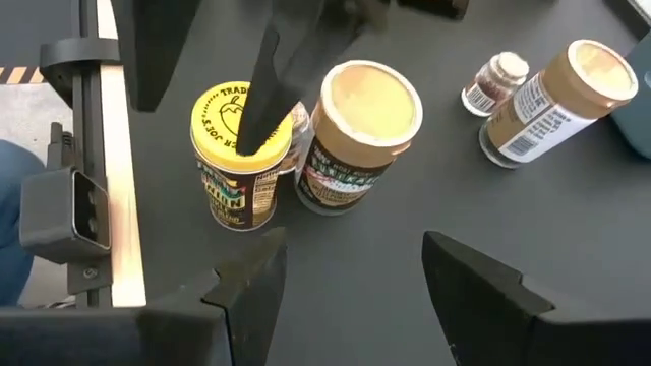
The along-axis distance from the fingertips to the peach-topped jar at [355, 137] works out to 7 centimeters.
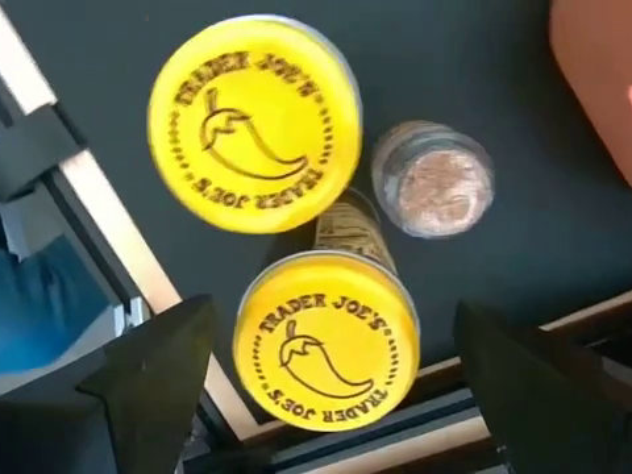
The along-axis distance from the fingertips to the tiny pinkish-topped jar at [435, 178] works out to 4 centimeters.
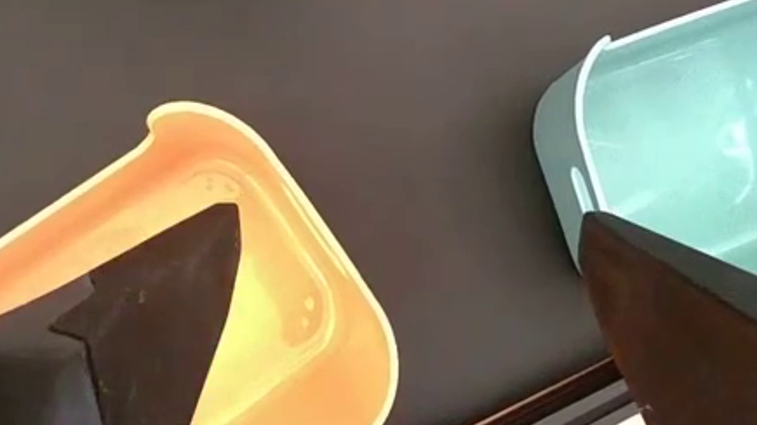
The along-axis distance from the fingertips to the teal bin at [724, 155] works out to 19 centimeters.
